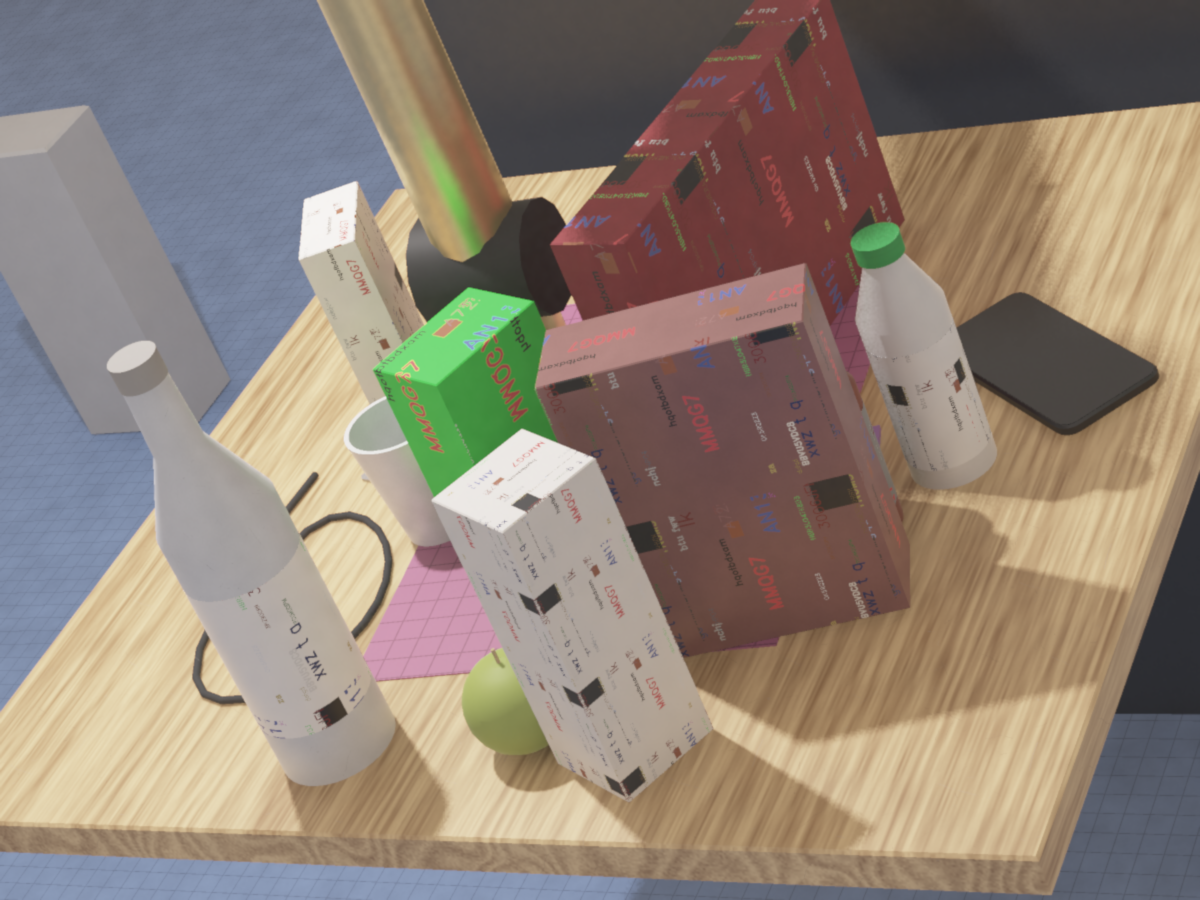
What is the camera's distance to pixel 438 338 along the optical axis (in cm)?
174.8

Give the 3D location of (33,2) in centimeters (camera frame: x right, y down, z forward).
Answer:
(-106.6, -84.2, 515.6)

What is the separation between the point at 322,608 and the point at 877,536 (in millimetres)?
333

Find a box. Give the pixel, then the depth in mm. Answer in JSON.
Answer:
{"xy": [356, 281], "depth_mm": 1875}

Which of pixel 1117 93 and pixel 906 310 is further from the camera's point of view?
pixel 1117 93

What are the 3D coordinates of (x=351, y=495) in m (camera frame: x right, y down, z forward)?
(-0.176, 0.032, 1.941)

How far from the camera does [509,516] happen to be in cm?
146.6

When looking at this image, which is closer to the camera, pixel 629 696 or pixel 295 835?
pixel 629 696

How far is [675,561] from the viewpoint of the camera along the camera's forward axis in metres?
1.608

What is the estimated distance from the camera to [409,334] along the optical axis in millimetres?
1935

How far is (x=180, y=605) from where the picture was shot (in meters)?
1.903

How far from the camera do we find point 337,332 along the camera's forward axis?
189.6cm

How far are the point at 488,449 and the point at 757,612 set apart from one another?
223 millimetres

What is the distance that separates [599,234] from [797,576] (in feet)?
0.854

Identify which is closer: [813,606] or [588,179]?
[813,606]

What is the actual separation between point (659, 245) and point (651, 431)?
0.670 ft

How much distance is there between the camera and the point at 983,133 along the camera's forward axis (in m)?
2.041

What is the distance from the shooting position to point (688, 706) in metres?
1.571
